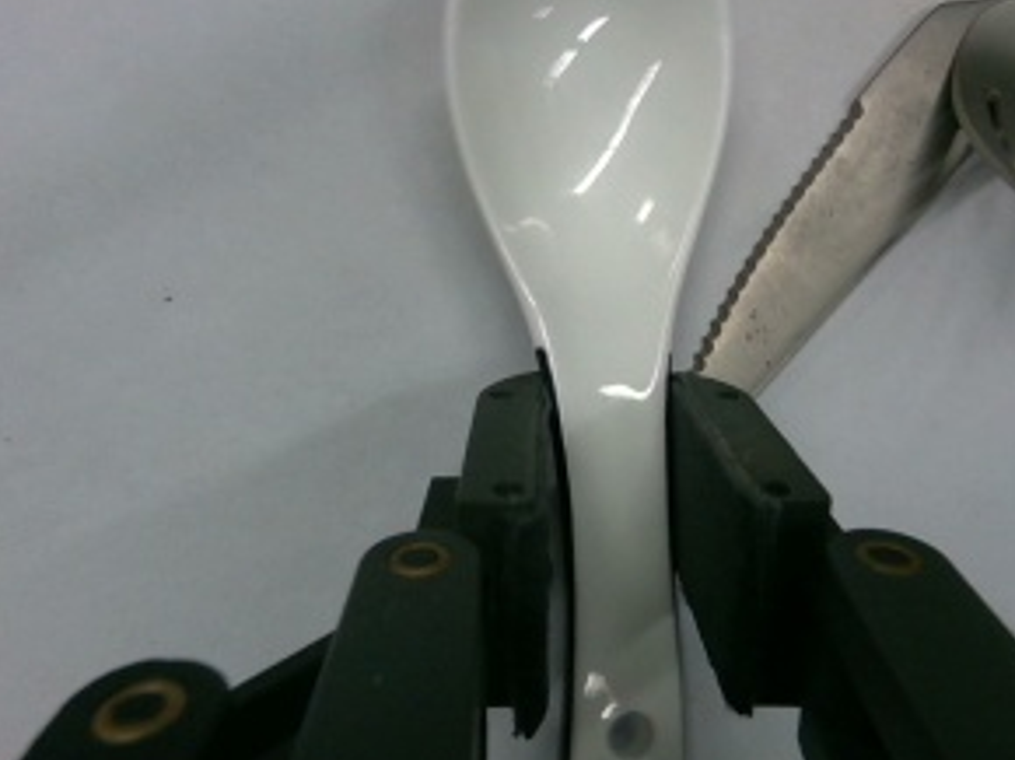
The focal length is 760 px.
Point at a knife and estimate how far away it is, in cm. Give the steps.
Location: (894, 152)
Edge pixels: (828, 143), (920, 212)
Size in the image = √((920 − 828)² + (212 − 143)²) = 115 px
Actual size ≈ 1.9 cm
Distance from the camera = focal length × actual size ÷ size in the image = 760 × 1.9 ÷ 115 = 12.6 cm
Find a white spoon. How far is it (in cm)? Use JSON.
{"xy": [589, 43], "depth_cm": 10.4}
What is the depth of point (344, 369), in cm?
11.2
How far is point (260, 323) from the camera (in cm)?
11.3
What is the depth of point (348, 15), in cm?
12.3
